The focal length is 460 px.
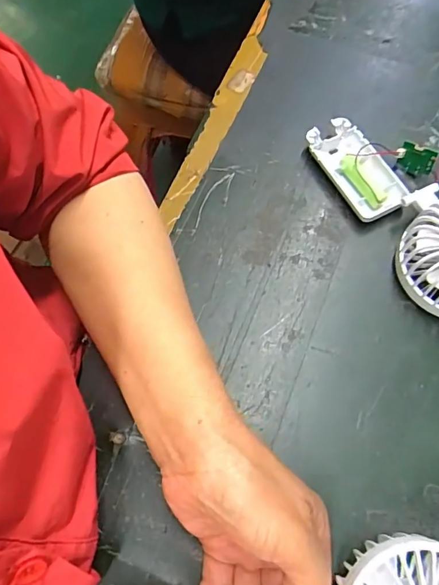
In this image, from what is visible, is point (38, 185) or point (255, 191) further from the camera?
point (255, 191)

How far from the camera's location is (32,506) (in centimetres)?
21.7

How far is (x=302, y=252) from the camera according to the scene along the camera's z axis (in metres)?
0.354

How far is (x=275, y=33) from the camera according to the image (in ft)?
1.455

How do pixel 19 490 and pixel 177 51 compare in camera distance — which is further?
pixel 177 51

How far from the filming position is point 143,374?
249mm

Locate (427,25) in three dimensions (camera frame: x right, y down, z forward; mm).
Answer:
(193, -247, 425)

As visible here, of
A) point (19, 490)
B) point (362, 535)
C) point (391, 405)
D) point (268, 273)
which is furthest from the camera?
point (268, 273)

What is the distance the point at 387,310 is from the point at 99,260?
8.24 inches

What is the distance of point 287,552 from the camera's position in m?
0.215

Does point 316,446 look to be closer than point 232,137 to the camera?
Yes

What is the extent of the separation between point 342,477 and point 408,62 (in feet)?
1.208

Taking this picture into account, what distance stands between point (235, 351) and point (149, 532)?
130 mm

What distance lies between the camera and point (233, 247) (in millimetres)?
359

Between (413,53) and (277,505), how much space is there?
411 mm

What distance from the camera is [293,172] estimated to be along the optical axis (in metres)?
0.386

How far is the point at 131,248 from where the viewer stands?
26.2 cm

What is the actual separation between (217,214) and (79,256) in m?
0.139

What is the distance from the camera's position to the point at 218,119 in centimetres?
40.5

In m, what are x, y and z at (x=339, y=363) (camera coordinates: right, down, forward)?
(0.085, 0.050, 0.324)

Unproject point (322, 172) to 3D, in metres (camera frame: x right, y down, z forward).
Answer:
(0.084, -0.098, 0.374)

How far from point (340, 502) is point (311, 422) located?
0.052 meters

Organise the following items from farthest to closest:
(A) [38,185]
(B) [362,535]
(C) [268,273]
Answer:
1. (C) [268,273]
2. (B) [362,535]
3. (A) [38,185]
